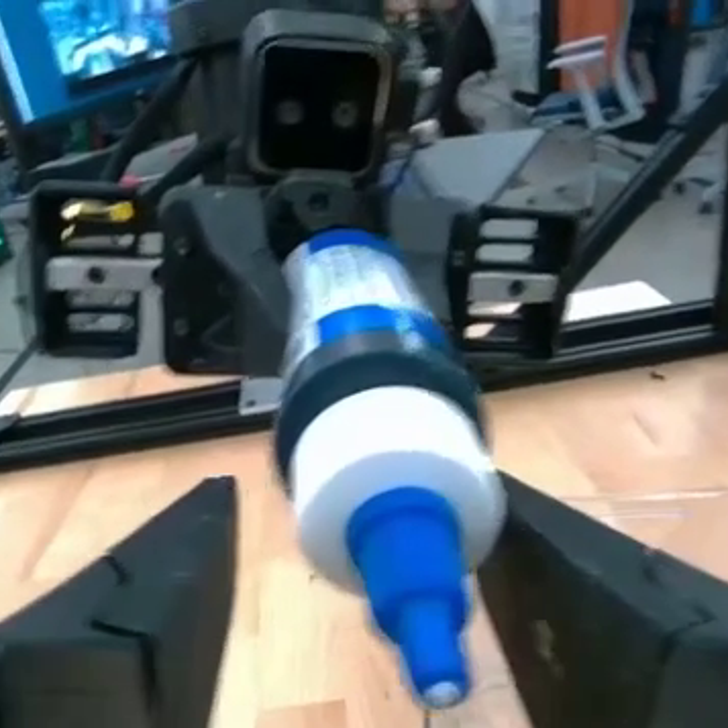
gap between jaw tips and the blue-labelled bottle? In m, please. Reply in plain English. Around 0.033m, I'd say.
